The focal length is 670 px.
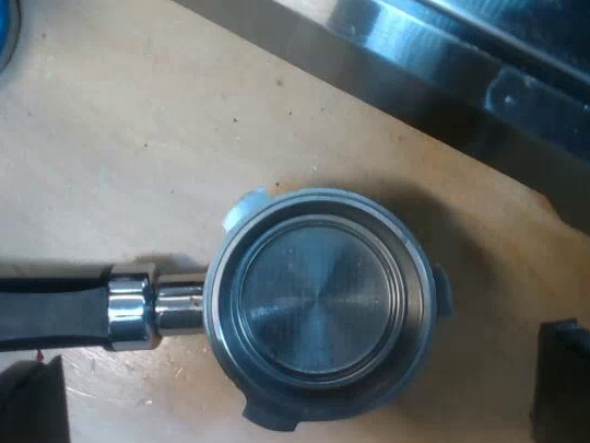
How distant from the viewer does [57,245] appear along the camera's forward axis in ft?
0.705

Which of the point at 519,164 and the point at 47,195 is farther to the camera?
the point at 47,195

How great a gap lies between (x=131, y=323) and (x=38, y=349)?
1.18 inches

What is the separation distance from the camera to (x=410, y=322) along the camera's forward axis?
17.5 centimetres

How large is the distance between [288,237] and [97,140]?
7.5 cm

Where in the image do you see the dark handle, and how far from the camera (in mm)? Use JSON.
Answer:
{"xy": [23, 313], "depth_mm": 189}

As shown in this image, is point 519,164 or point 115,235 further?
point 115,235

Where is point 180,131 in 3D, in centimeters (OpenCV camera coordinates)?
(-3.6, -2.8, 21.2)

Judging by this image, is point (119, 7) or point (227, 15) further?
point (119, 7)

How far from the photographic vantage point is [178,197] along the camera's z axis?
212mm

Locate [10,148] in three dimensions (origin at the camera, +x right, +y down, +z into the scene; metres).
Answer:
(-0.092, -0.024, 0.216)

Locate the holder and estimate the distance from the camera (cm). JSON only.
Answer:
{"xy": [318, 299], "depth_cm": 18.5}

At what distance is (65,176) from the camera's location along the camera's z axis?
0.705 feet

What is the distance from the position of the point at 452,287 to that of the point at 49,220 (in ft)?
0.425

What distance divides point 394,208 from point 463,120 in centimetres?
4.7

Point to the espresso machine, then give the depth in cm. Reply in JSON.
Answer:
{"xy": [449, 42], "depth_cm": 15.2}

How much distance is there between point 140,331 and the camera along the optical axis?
0.622ft

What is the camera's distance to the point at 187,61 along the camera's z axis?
0.696 feet

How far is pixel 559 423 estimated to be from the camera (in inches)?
3.95

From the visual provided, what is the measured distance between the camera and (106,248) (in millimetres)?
214

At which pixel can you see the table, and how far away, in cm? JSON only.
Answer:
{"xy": [121, 151], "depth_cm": 21.4}
